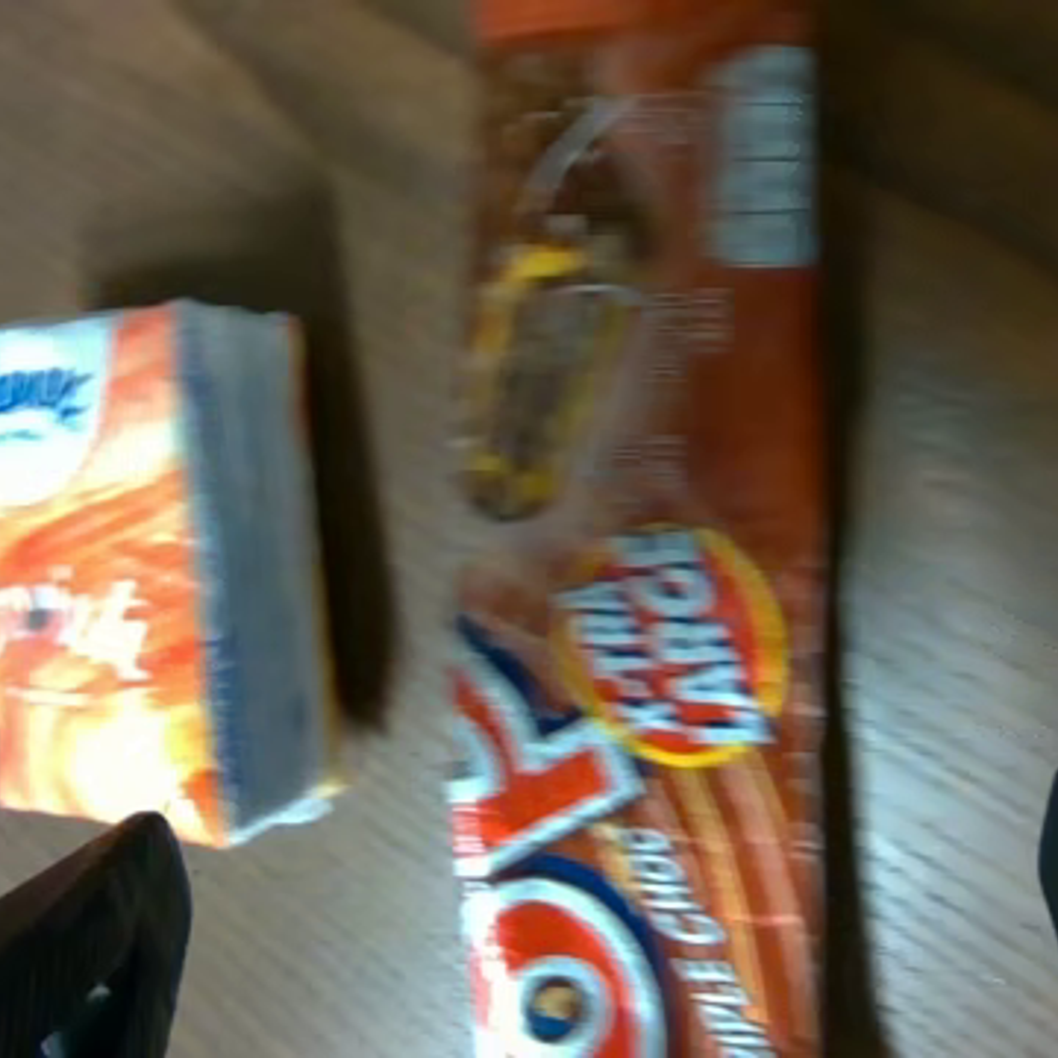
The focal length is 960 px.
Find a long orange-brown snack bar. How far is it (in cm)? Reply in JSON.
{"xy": [636, 659], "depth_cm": 10.8}
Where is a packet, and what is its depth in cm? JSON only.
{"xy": [119, 415], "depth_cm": 12.3}
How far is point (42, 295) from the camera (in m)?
0.167
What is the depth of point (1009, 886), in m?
0.118
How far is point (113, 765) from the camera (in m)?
0.131
